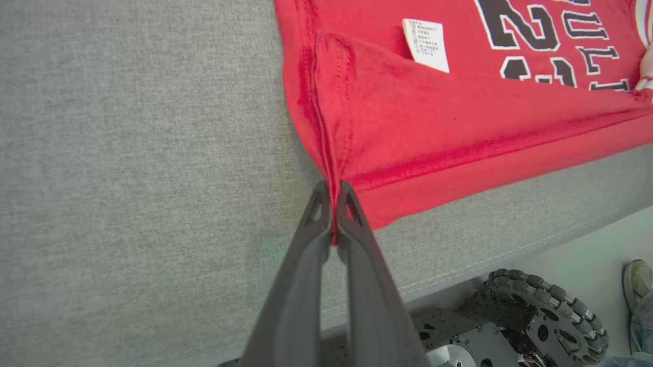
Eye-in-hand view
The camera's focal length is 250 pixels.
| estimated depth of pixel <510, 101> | 0.161 m. |
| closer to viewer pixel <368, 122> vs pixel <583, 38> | Pixel <368, 122>. |
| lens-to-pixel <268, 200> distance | 0.124 m. |
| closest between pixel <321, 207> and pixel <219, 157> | Pixel <321, 207>. |
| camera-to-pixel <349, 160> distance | 0.128 m. |
